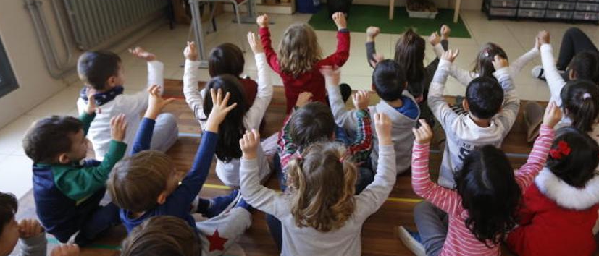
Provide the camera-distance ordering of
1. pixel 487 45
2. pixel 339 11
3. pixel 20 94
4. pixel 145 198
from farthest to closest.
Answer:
pixel 339 11
pixel 20 94
pixel 487 45
pixel 145 198

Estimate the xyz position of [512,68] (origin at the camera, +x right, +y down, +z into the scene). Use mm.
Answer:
(1322, -371, 2548)

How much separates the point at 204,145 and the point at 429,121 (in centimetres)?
156

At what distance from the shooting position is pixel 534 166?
5.25ft

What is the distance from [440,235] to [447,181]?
1.50ft

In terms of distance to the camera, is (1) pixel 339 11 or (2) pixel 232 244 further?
(1) pixel 339 11

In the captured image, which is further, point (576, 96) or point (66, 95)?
point (66, 95)

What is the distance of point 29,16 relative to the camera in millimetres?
3460

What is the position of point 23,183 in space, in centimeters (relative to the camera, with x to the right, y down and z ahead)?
(-149, 30, 267)

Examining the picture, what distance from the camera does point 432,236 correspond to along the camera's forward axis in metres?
1.86

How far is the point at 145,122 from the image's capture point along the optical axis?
1.89m

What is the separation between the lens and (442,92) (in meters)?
2.22

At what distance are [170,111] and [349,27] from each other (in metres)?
2.70

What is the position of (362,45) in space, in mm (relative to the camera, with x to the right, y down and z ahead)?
(680, -873, 4575)

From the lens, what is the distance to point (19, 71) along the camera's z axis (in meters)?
3.41

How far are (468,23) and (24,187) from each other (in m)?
4.85

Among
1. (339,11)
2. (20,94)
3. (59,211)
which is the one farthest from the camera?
(339,11)

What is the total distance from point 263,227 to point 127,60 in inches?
112

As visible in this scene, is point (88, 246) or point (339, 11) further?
point (339, 11)

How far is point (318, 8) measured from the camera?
590cm

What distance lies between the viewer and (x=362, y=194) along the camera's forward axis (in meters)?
1.59

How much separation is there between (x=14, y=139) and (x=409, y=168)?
100 inches

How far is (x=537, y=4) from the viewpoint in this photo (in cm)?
530
